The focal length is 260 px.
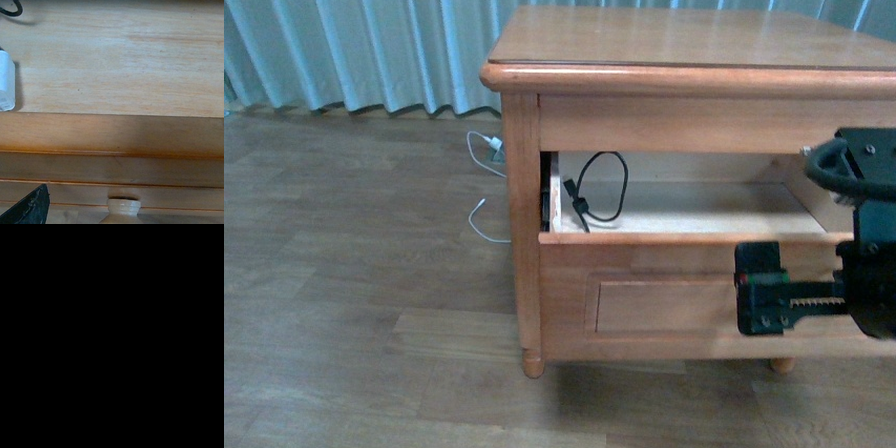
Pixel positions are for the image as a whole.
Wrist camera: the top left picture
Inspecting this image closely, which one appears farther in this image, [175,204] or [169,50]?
[169,50]

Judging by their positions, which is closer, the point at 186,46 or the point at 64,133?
the point at 64,133

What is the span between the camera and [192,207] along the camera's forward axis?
0.435 feet

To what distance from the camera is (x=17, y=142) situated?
0.277 ft

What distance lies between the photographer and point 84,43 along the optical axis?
23.4 centimetres

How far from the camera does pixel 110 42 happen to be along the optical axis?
0.763ft

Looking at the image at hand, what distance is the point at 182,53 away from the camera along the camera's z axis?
8.76 inches

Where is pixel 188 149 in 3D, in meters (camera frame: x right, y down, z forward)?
(0.024, 0.012, 0.078)

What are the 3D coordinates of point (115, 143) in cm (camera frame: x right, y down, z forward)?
(0.1, 1.0, 8.0)

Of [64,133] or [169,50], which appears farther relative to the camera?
[169,50]

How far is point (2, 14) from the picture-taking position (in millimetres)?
255

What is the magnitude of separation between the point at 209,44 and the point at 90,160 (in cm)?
18.5

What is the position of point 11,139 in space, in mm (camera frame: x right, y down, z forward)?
(-32, 9, 85)

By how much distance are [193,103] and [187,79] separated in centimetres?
2.3

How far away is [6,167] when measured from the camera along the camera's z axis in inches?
3.74

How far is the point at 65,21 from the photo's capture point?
247 millimetres

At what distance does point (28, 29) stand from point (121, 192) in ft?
0.613

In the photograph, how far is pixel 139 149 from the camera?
78 millimetres

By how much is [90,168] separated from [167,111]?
4.58 inches

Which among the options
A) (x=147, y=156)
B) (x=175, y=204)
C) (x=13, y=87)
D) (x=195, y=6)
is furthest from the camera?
(x=195, y=6)

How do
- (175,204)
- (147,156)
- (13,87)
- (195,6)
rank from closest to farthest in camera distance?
(147,156) < (175,204) < (13,87) < (195,6)

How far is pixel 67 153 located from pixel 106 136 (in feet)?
0.045

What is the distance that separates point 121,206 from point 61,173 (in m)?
0.042
